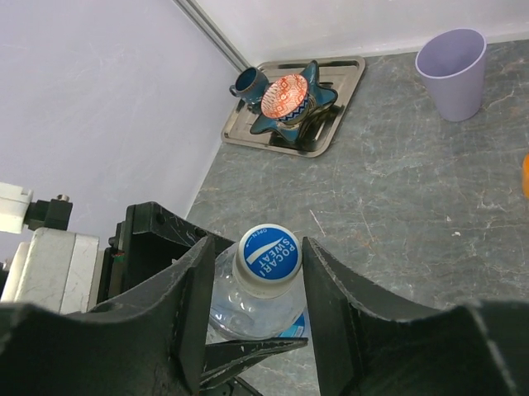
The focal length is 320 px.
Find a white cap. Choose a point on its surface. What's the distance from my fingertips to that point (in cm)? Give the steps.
Where the fingertips would meet: pixel (258, 243), depth ~ 14.9 cm
White cap: pixel (267, 263), depth ~ 14.3 cm
Forward = object depth - fingertip depth = 14.3 - 14.9 = -0.6 cm
Right of the fingertips ~ 0.4 cm
Down from the fingertips ~ 0.8 cm
Straight-line distance = sqrt(forward**2 + right**2 + down**2) = sqrt((-0.6)**2 + 0.4**2 + 0.8**2) = 1.1 cm
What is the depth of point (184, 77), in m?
0.85
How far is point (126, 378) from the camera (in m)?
0.06
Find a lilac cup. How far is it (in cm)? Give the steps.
Pixel: (450, 61)
Opposite edges: (446, 119), (452, 30)
Size in pixels = sqrt((452 - 446)**2 + (119 - 30)**2) = 89 px
Real size ~ 13.4 cm
Depth = focal length * real size / size in pixels = 320 * 13.4 / 89 = 48.2 cm
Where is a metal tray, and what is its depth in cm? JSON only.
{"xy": [340, 73], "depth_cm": 73.0}
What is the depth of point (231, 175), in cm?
81.0
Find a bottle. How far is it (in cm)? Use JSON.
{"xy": [258, 296], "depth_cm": 15.4}
